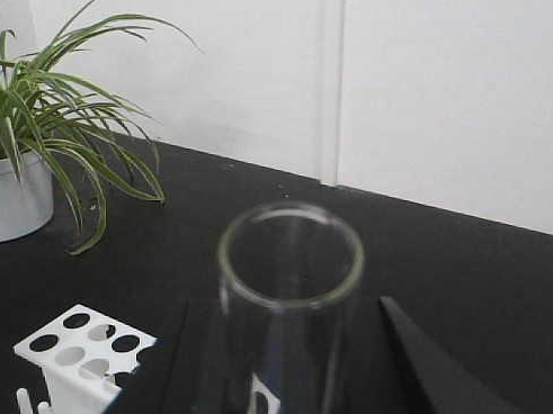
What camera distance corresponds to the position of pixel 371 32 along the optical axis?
2.727 feet

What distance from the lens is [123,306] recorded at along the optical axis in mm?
675

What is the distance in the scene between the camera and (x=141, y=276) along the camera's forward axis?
0.731 m

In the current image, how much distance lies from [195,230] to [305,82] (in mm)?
310

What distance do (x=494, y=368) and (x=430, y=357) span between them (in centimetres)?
54.6

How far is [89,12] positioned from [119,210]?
475 millimetres

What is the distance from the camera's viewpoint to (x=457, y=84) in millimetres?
796

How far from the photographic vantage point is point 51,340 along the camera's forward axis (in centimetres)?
49.5

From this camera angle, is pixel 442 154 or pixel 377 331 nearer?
pixel 377 331

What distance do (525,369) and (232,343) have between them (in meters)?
0.571

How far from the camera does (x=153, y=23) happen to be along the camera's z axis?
3.410ft

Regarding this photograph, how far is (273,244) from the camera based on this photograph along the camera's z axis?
0.102m

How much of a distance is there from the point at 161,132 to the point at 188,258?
459 mm

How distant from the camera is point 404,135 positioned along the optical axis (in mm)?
871

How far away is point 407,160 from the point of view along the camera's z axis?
886 millimetres

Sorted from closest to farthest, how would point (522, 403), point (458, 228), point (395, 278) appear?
point (522, 403) → point (395, 278) → point (458, 228)

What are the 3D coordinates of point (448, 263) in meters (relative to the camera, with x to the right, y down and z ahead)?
(0.231, 0.076, 0.748)

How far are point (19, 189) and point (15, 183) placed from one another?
0.46 inches

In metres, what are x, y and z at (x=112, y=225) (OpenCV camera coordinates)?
(-0.248, 0.028, 0.847)

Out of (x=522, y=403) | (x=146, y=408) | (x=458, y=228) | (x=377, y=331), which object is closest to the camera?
(x=146, y=408)

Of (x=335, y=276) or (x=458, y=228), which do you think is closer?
(x=335, y=276)

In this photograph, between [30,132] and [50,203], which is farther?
[50,203]

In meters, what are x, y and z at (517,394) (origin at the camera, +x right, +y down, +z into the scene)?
(0.233, 0.182, 0.548)
